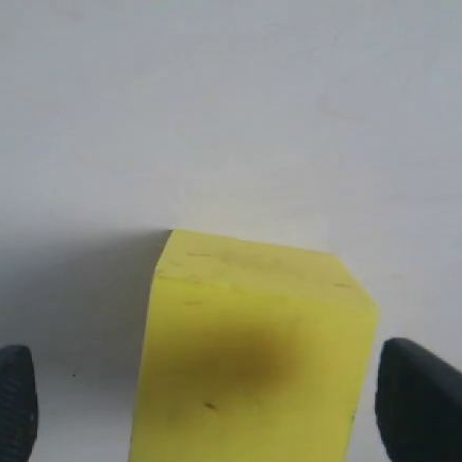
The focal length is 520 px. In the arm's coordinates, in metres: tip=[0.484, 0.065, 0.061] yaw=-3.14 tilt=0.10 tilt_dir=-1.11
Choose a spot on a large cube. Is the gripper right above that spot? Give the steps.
Large cube: at (260, 330)
Where the gripper would land: (208, 338)
Error right in the picture ≈ 0.014 m
Error up in the picture ≈ 0.003 m
Picture right, in the arm's axes = (cos(yaw), sin(yaw)) = (cos(-3.14), sin(-3.14)) = (-1.000, -0.002)
Picture up, in the arm's axes = (-sin(yaw), cos(yaw)) = (0.002, -1.000)
Move = error right × picture right + error up × picture up = 0.014 × (-1.000, -0.002) + 0.003 × (0.002, -1.000) = (-0.014, -0.003) m
New position = tip + move = (0.484, 0.065) + (-0.014, -0.003) = (0.470, 0.062) m
Distance to move = √((-0.014)² + (-0.003)²) = 0.014 m
Lined up (within 0.02 m)? 0.014 < 0.02, so yes
